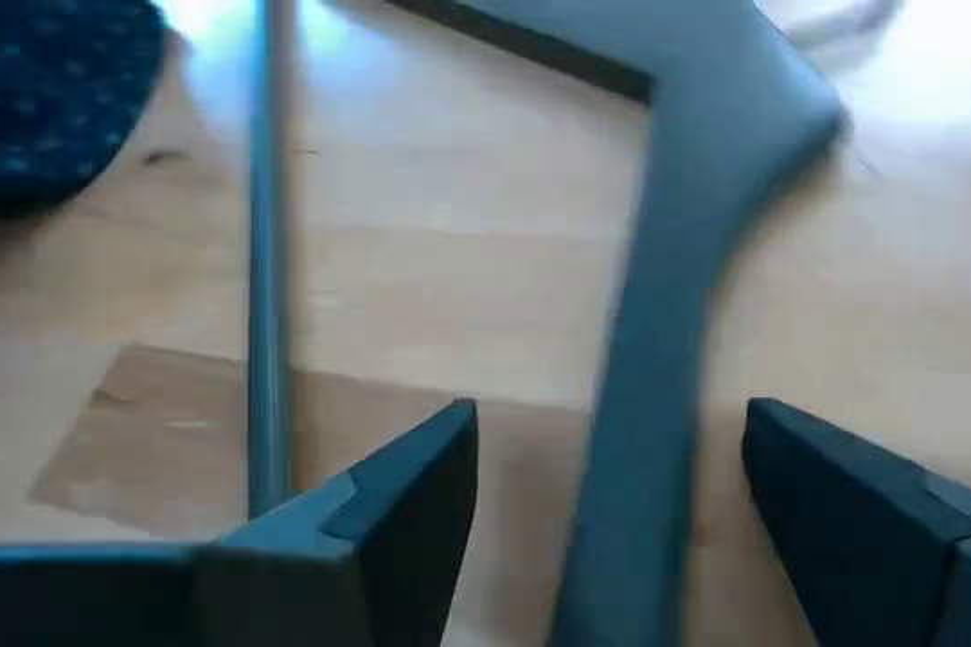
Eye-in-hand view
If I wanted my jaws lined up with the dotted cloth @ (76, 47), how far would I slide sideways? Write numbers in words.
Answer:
Left by one hundred eighty-nine millimetres.
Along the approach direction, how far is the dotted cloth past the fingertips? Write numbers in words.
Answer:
One hundred thirty-five millimetres.
